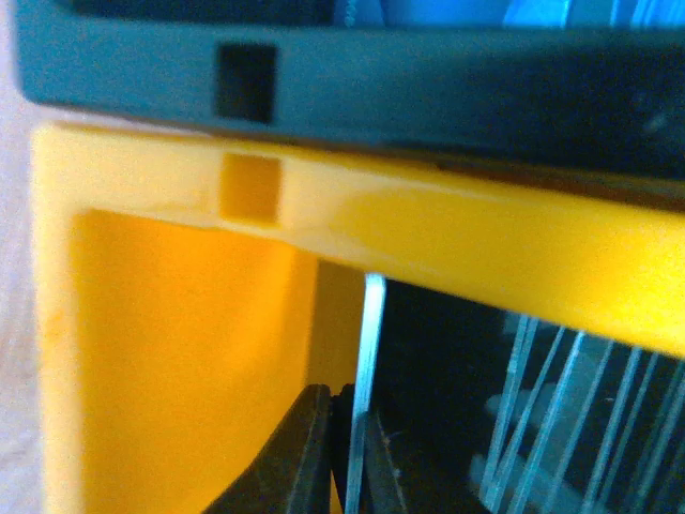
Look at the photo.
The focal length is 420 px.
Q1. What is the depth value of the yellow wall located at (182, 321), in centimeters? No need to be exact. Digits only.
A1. 7

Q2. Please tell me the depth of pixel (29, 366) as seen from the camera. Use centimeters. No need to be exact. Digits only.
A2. 20

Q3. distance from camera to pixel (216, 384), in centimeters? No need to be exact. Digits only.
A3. 9

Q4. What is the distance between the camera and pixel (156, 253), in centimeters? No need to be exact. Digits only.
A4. 6

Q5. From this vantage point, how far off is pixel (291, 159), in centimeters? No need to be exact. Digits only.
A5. 4

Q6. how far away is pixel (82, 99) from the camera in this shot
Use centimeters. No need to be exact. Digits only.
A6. 5

